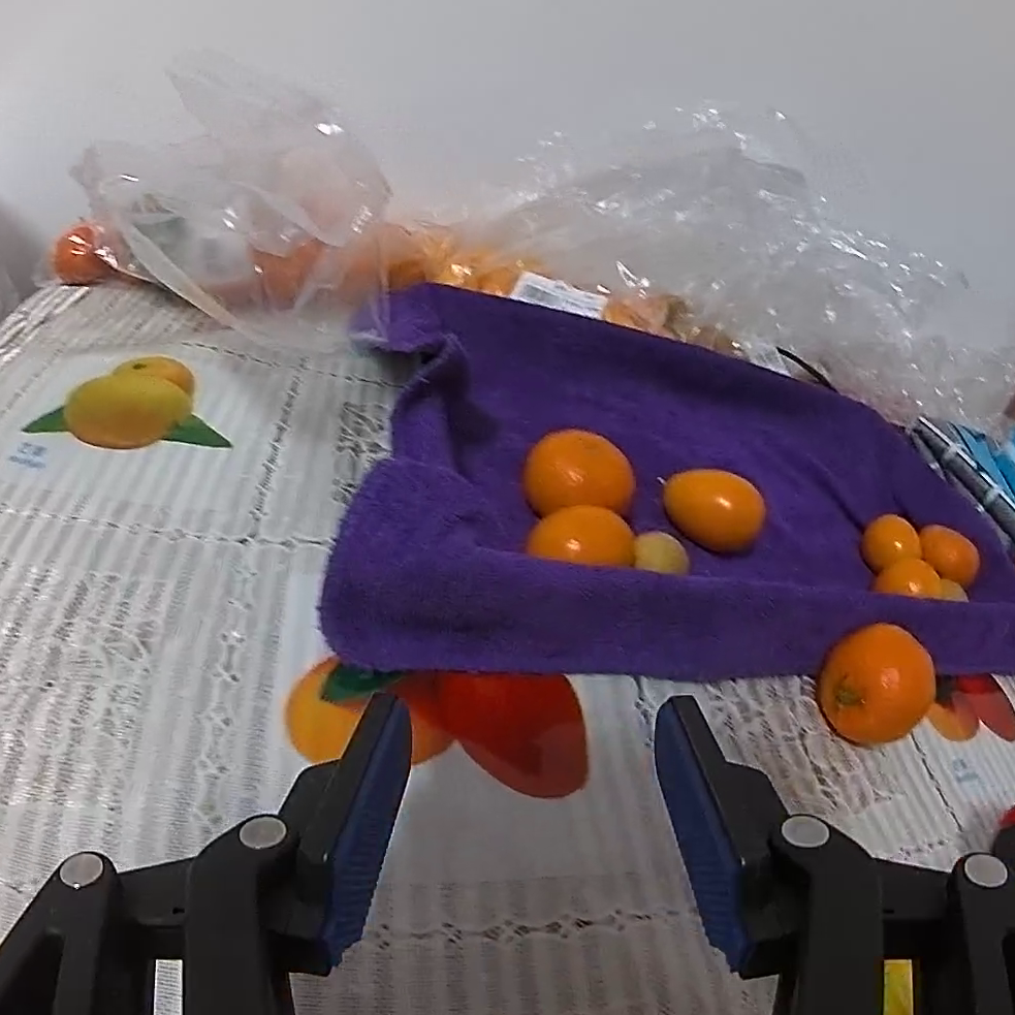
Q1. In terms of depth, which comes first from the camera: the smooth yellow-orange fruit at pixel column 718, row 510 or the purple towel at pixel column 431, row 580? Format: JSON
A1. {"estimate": "purple towel"}

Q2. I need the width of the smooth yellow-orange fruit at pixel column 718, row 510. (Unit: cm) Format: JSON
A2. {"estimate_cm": 4.3}

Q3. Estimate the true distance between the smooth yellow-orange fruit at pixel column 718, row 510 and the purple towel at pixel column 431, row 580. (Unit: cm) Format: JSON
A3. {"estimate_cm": 13.4}

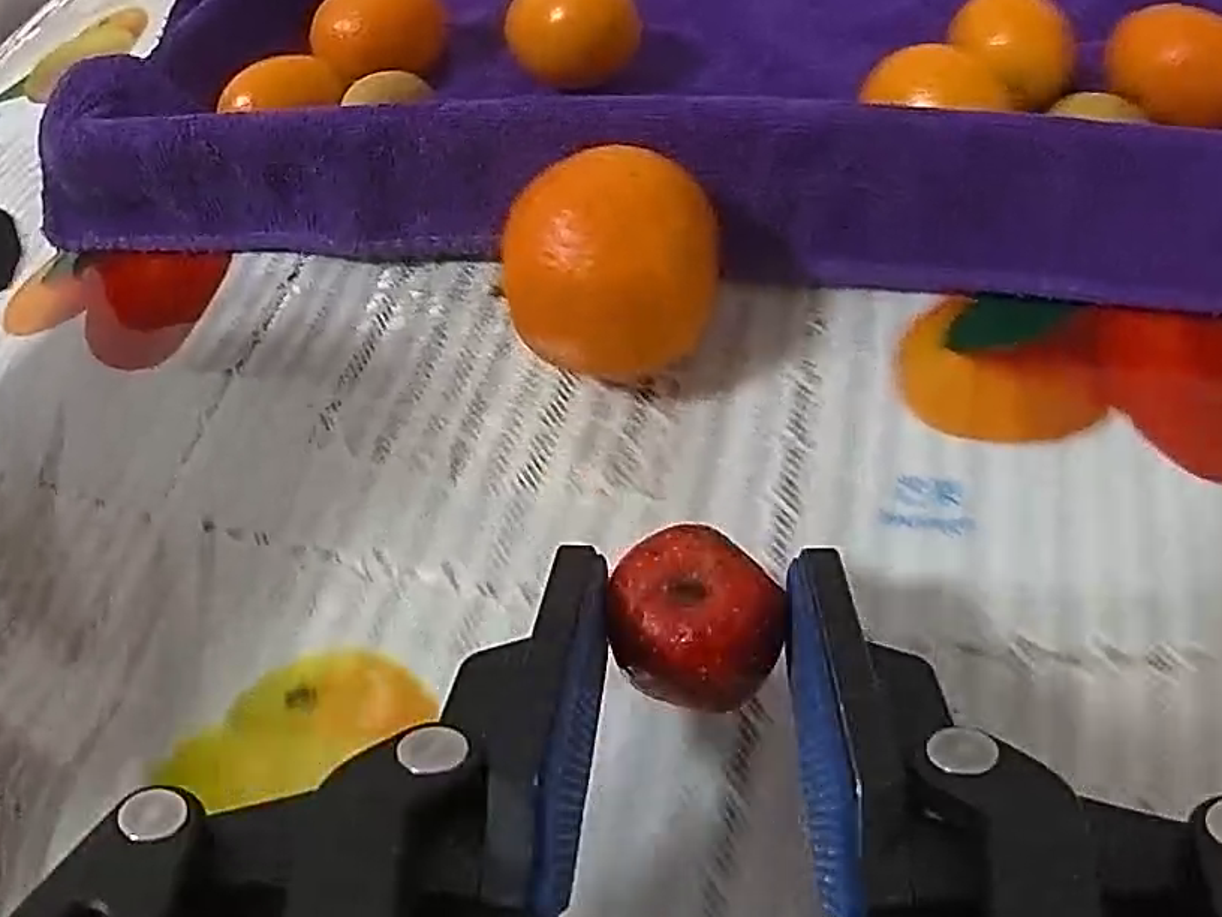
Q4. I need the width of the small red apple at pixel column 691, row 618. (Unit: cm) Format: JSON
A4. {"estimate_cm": 2.2}

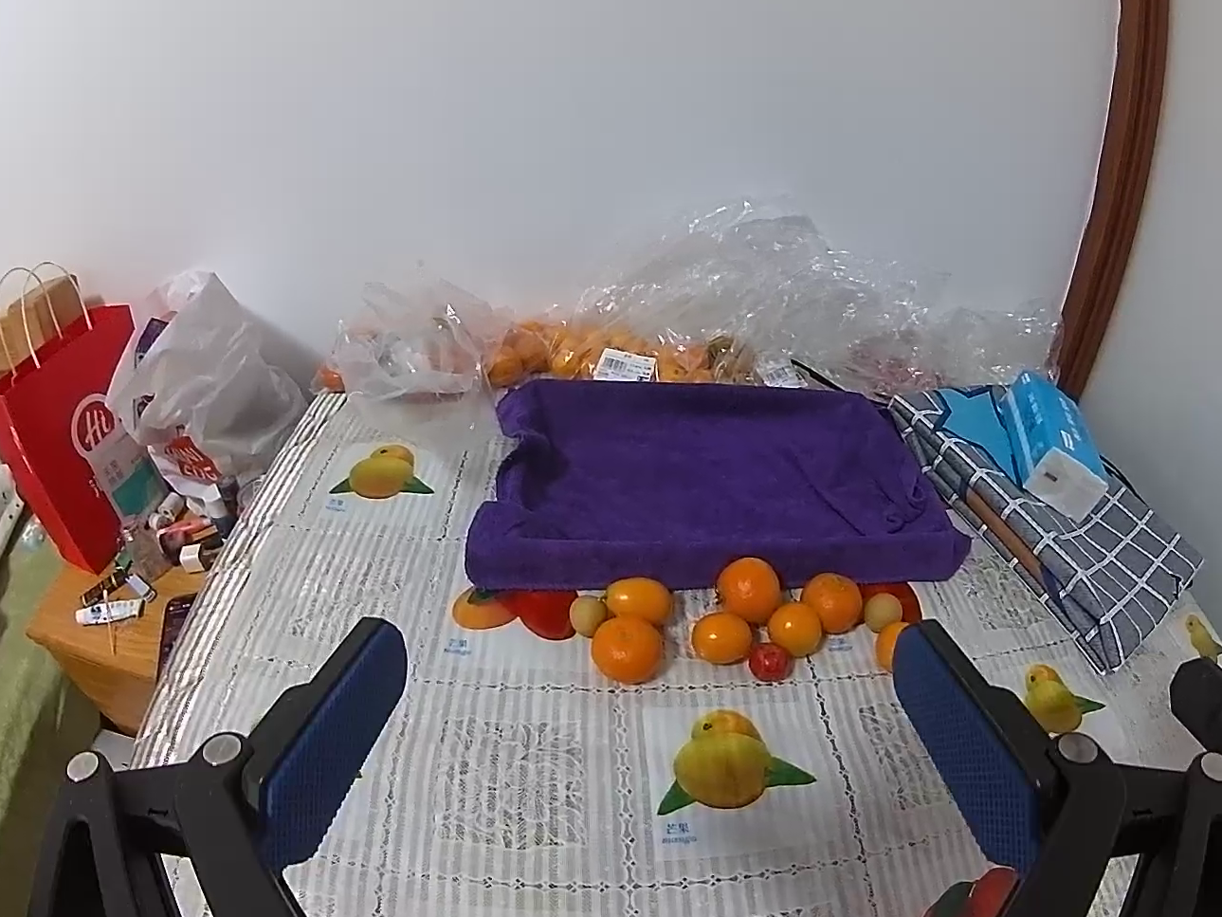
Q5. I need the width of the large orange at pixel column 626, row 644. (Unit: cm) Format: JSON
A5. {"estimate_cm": 4.1}

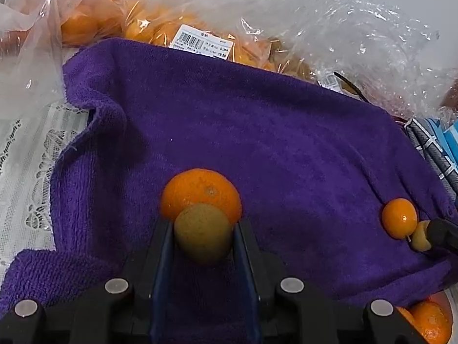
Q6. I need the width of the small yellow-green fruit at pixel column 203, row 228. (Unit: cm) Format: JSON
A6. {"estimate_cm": 2.1}

